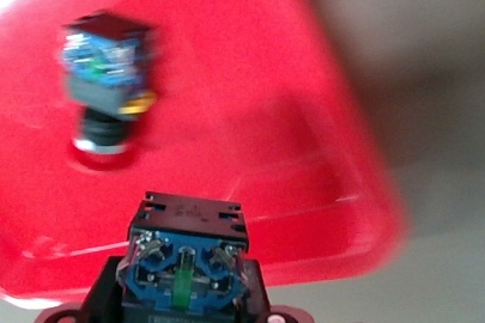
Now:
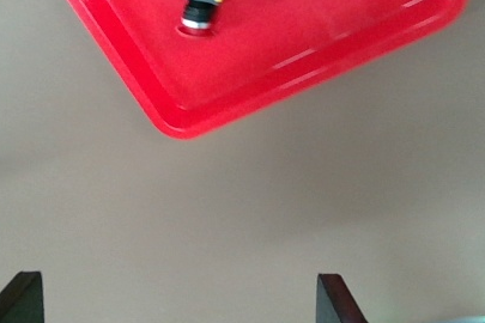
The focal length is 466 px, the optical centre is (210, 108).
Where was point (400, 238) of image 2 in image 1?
out of view
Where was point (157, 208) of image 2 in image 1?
out of view
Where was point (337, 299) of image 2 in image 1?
on the gripper
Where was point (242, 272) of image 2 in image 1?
out of view
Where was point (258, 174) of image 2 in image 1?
out of view
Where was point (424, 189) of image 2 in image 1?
out of view
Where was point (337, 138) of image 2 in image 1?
out of view
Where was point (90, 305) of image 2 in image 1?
out of view
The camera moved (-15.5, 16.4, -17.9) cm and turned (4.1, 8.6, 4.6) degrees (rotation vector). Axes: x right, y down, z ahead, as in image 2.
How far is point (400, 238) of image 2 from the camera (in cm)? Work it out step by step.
Match in image 1: out of view, so can't triangulate
Depth by eye ~ 55.4 cm
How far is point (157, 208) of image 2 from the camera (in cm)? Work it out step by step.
Match in image 1: out of view, so can't triangulate
Depth by eye ~ 60.1 cm
